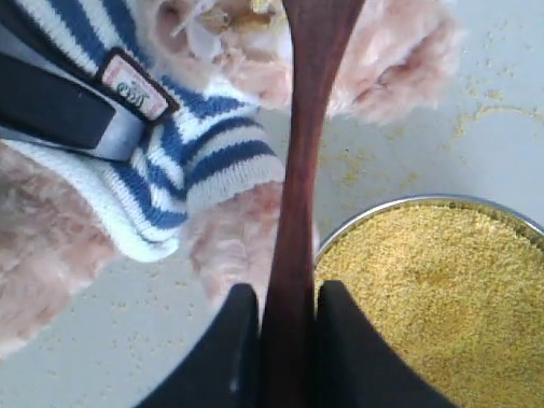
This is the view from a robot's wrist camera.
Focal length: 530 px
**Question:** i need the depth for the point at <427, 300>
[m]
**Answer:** Somewhere near 0.262 meters.

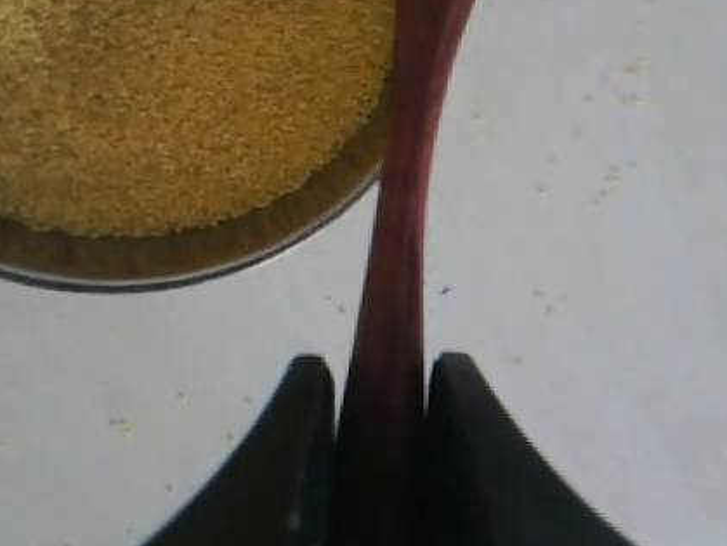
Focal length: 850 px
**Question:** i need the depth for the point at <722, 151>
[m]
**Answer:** Somewhere near 0.276 meters.

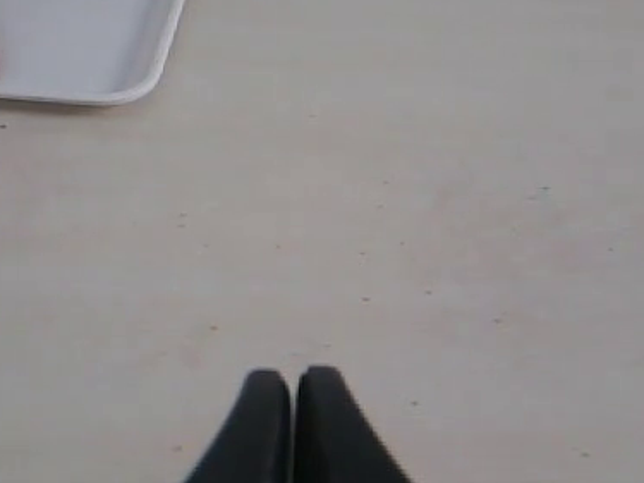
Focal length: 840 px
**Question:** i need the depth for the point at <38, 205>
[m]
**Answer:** Somewhere near 0.395 meters.

